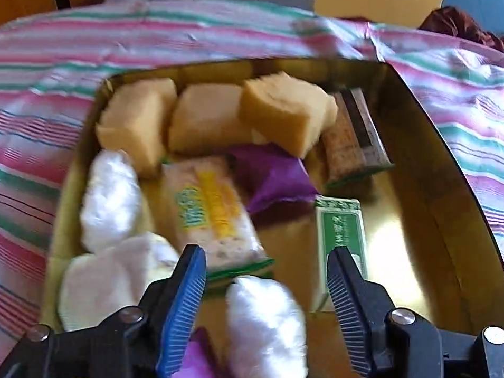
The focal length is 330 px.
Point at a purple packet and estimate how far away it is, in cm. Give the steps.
Pixel: (268, 172)
Edge pixels: (236, 181), (304, 167)
Apparent size = √((304 - 236)² + (181 - 167)²) = 69 px
Physical size ≈ 5.1 cm
Depth = focal length × physical size / apparent size = 330 × 5.1 / 69 = 24.4 cm
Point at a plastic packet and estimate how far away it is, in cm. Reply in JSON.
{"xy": [265, 320], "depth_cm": 15.2}
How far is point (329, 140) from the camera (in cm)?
26.4
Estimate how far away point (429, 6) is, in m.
0.789
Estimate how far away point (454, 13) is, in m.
0.582
